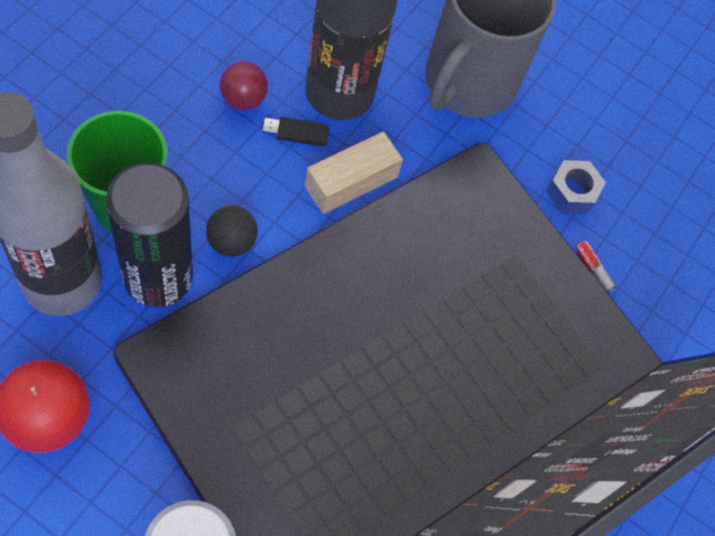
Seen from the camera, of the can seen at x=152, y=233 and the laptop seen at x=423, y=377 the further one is the laptop.
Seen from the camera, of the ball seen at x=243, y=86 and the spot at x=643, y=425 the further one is the ball seen at x=243, y=86.
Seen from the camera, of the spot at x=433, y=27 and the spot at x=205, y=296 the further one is the spot at x=433, y=27.
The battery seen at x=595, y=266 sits 84.3 cm from the camera.
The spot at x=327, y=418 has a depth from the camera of 76.2 cm.
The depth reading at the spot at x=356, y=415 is 76.5 cm.
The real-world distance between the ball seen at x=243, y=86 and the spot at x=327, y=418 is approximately 27.6 cm.
